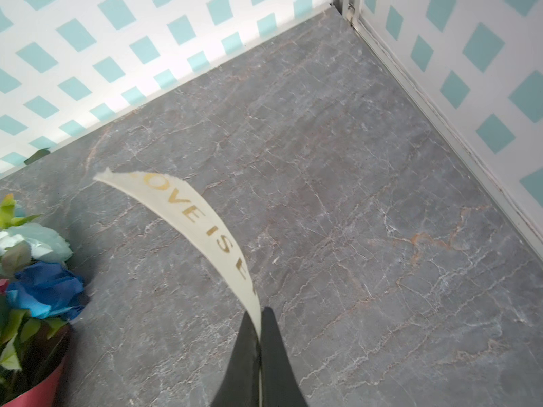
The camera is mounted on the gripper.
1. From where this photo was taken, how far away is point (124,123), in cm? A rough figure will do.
About 33 centimetres.
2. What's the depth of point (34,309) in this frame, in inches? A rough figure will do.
8 inches, roughly.
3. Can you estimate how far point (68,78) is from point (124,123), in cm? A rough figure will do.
Just about 9 centimetres.
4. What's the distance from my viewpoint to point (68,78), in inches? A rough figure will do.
Close to 12 inches.
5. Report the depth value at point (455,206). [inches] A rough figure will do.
Looks like 8 inches.
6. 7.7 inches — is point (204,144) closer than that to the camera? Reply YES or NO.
NO.
